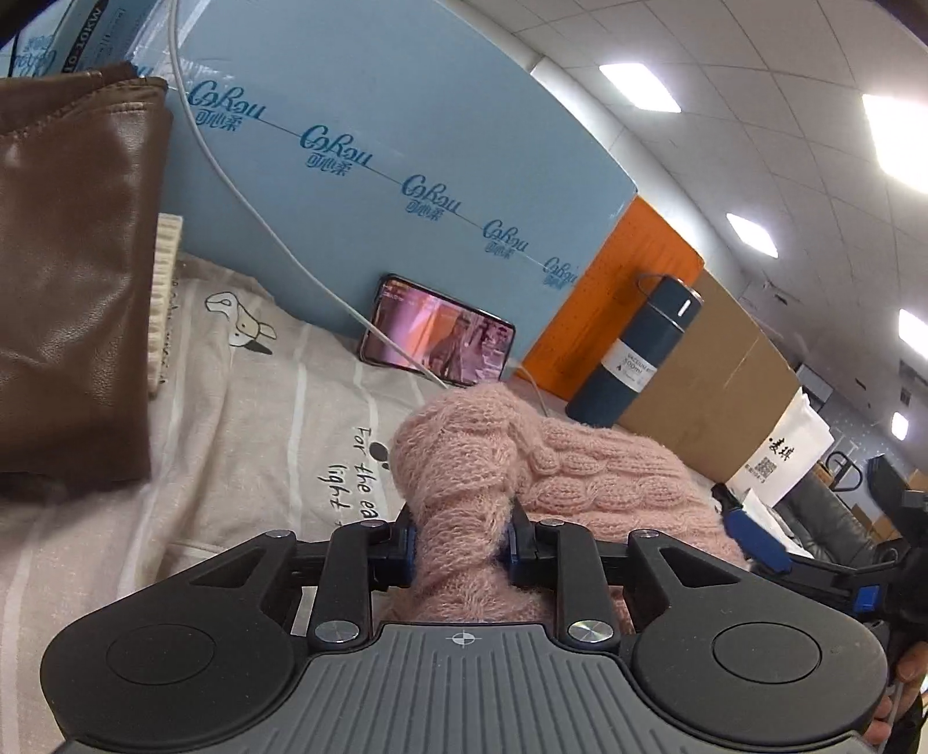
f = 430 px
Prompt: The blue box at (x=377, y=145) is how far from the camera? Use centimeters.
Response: 27.3

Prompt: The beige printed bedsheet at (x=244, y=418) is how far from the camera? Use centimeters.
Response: 19.6

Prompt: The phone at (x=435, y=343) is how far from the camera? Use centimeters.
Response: 38.7

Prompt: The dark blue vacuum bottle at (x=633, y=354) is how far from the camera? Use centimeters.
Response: 50.2

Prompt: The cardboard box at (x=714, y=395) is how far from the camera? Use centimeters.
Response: 67.2

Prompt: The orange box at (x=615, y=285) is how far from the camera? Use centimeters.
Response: 52.9

